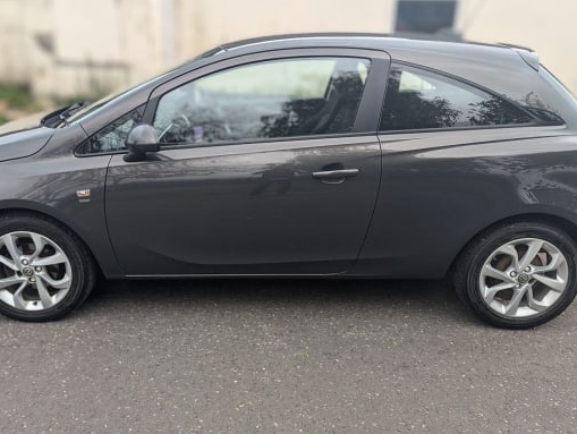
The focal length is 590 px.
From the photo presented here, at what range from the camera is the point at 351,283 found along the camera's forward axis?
13.2ft

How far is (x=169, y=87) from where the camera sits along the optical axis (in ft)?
10.9

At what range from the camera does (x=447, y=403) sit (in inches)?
112

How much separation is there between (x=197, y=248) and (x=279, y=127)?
0.87 meters

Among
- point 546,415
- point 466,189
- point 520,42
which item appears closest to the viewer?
point 546,415

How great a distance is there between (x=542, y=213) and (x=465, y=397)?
1156mm

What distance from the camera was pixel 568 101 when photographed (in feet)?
11.3

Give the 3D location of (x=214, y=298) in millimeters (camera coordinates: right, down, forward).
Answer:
(-472, 522, 3733)

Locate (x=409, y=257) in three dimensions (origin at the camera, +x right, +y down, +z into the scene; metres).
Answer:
(0.71, 0.24, 3.45)

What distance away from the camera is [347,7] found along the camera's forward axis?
1117cm

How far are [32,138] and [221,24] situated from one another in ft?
29.1

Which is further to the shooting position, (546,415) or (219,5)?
(219,5)

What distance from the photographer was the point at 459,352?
3.26 meters

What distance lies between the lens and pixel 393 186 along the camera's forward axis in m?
3.27

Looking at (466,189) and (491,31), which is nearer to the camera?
(466,189)

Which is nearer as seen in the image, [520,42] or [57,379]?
[57,379]

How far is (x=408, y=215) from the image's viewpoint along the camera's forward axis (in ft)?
10.9

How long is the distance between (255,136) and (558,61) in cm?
944

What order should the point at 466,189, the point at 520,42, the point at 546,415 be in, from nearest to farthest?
the point at 546,415
the point at 466,189
the point at 520,42

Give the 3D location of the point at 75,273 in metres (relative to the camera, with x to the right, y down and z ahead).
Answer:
(-1.23, 0.33, 3.36)

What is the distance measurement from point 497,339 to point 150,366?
1959 millimetres

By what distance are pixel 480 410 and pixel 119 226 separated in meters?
2.11

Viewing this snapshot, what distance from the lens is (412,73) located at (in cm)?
334
